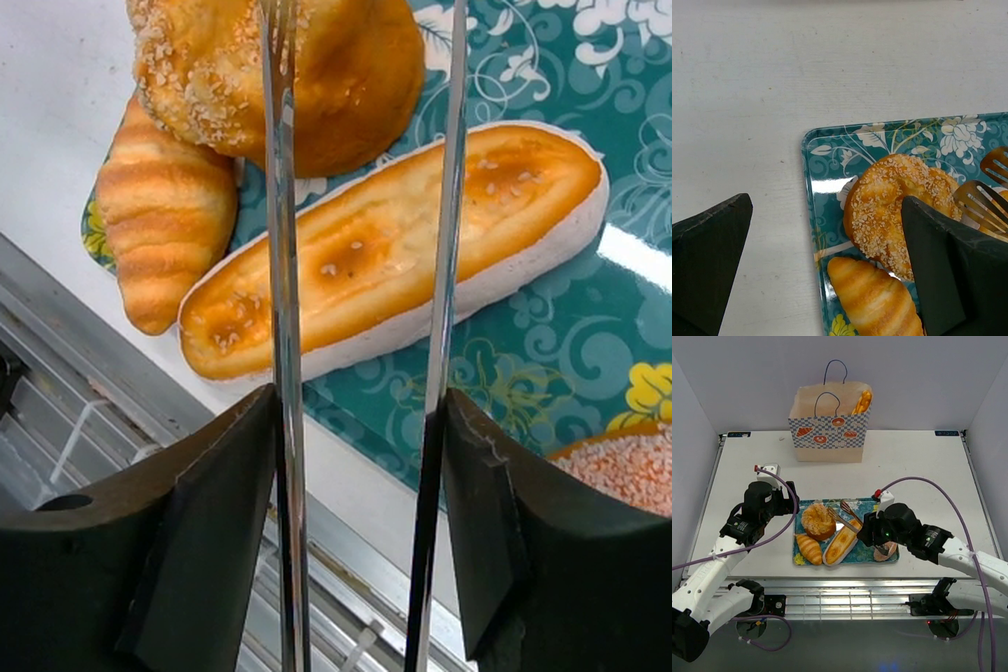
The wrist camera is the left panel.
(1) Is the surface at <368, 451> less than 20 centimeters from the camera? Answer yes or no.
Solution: no
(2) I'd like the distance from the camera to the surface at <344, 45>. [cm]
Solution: roughly 22 centimeters
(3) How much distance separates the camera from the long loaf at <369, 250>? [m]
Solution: roughly 0.23 meters
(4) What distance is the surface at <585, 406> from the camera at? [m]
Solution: roughly 0.24 meters
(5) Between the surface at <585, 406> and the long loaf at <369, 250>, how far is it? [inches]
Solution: roughly 5 inches
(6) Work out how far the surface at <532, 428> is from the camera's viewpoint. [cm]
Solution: roughly 25 centimeters
